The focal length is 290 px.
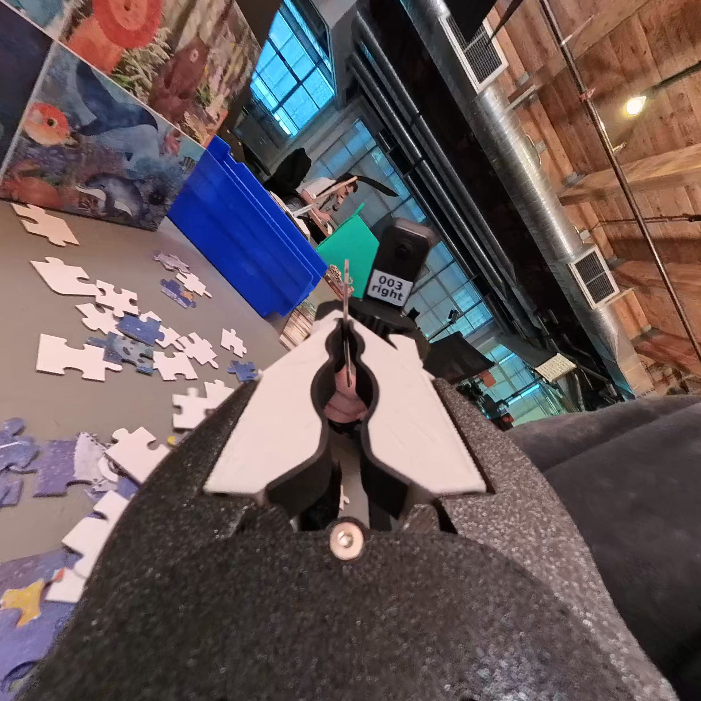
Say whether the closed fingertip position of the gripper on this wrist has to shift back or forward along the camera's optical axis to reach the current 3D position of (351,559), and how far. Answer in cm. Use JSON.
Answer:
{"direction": "back", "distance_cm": 10.1}

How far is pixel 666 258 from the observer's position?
330.2cm

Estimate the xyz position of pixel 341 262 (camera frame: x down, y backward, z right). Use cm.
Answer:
(-41.9, -140.4, -4.3)

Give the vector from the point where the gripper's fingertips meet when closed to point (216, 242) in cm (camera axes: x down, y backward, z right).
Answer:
(-13.4, -25.0, -18.3)

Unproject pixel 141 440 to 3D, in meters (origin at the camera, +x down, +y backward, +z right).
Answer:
(0.055, -0.179, -0.127)

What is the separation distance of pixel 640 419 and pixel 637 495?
106 millimetres

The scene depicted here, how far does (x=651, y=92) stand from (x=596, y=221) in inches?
66.07

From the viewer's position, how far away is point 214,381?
267 millimetres

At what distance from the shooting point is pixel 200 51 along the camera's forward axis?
247 millimetres

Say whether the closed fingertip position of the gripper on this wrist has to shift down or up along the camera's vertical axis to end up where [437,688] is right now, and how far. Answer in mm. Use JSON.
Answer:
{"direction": "down", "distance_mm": 57}

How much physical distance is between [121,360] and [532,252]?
548.9 cm

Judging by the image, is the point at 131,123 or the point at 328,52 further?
the point at 328,52

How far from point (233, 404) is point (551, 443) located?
40.0cm

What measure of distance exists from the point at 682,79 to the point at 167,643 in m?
3.882

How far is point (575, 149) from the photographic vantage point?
339.7 cm

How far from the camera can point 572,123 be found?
320.0cm

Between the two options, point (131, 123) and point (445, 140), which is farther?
point (445, 140)

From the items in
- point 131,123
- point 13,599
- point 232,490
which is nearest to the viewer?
point 232,490

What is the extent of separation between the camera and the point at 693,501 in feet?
0.802

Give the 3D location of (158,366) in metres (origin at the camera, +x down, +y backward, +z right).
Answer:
(0.012, -0.226, -0.148)

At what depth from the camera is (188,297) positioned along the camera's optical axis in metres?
0.317

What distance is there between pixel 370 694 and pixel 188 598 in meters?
0.029

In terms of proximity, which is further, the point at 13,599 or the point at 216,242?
the point at 216,242

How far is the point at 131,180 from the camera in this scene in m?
0.277

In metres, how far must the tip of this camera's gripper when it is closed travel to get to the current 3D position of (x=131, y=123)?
0.265

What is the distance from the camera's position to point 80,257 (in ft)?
0.760

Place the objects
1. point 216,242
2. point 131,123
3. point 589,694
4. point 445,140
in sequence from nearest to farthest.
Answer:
1. point 589,694
2. point 131,123
3. point 216,242
4. point 445,140
